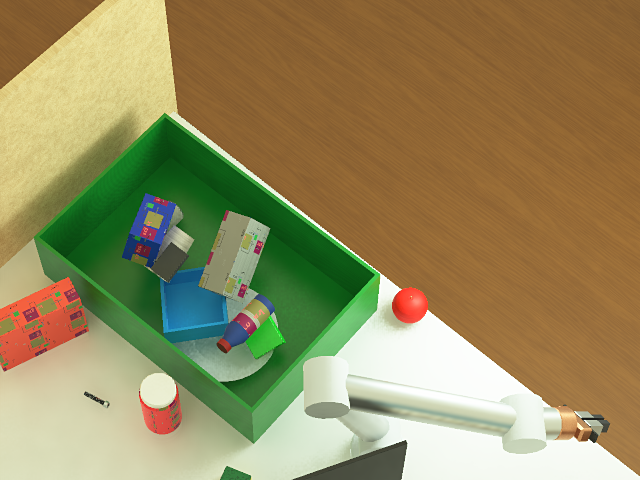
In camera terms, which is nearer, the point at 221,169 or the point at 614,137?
the point at 221,169

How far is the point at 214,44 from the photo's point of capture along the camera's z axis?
4.578 metres

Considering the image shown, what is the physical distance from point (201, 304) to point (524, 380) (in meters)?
1.031

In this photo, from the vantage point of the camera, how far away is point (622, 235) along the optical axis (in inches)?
169.77

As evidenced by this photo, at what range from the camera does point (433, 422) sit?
3.079 meters

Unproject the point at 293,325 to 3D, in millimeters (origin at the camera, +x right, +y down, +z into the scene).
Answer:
(-56, 182, 3485)

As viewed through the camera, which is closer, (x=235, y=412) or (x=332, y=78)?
(x=235, y=412)

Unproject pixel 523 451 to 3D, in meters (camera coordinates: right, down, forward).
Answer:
(0.390, 0.405, 3.142)

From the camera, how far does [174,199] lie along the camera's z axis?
3624 millimetres

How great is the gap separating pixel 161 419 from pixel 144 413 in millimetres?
39

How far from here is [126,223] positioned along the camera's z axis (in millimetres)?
3595

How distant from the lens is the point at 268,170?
439.0cm

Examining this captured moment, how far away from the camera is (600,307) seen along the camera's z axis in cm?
421.3

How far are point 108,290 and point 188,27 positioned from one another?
1297 mm

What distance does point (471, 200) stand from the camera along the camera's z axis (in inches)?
171.47

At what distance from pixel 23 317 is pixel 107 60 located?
54.9cm
